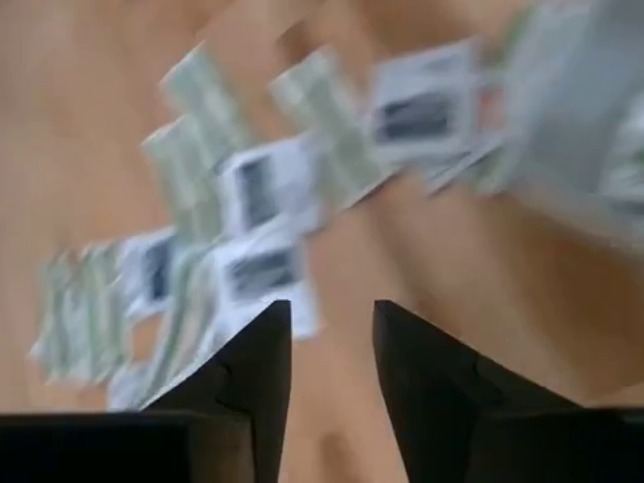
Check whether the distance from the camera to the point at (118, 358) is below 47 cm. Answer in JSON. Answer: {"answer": true}
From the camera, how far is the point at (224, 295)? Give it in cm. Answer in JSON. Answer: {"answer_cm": 23.5}
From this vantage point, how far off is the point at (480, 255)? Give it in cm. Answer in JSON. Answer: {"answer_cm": 19.7}
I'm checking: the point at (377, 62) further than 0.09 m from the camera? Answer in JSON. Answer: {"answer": true}
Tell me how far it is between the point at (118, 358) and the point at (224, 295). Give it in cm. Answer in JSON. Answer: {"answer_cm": 8.8}
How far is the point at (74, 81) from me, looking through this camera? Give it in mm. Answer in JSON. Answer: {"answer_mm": 305}
